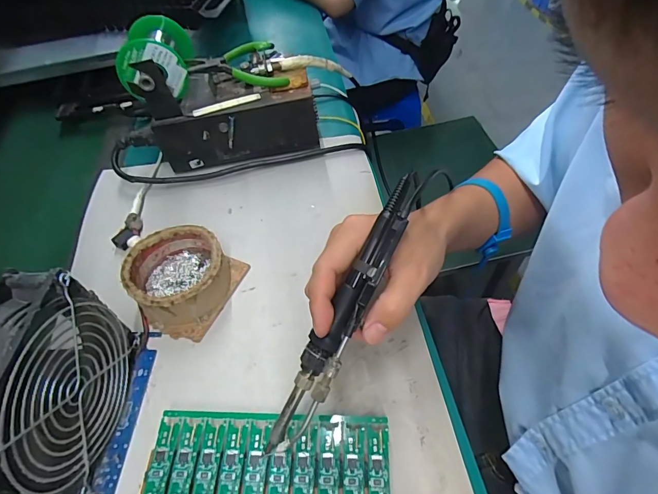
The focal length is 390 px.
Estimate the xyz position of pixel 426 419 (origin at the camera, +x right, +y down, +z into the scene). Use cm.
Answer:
(7.3, 12.9, 29.5)

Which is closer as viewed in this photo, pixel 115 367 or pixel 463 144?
pixel 115 367

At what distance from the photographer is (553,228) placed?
34.5cm

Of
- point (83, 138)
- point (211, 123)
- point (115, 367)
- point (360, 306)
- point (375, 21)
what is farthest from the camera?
point (375, 21)

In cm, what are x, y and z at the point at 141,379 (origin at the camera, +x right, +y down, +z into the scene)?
(-15.4, 10.9, 32.3)

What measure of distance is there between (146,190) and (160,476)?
298 millimetres

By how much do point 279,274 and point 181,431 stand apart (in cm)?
15.1

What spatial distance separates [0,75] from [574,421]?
0.78 m

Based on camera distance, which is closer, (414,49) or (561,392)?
(561,392)

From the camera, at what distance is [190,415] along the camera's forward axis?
29.3cm

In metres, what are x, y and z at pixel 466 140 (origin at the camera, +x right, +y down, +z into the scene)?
(0.318, -0.247, 0.888)

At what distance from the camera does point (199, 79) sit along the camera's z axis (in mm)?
436

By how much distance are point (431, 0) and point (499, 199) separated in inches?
27.92

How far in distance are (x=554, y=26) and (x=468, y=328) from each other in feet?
7.74

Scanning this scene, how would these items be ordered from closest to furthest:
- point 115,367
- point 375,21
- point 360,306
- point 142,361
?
point 360,306, point 115,367, point 142,361, point 375,21

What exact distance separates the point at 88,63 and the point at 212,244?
393 mm

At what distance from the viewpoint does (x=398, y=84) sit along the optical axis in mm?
974

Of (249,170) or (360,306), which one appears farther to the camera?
(249,170)

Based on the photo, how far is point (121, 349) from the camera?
30.8 cm

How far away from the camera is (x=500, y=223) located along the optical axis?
1.264 ft

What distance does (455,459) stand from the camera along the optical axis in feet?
0.92

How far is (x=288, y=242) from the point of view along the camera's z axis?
39.6 cm

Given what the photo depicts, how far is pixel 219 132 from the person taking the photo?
425 mm
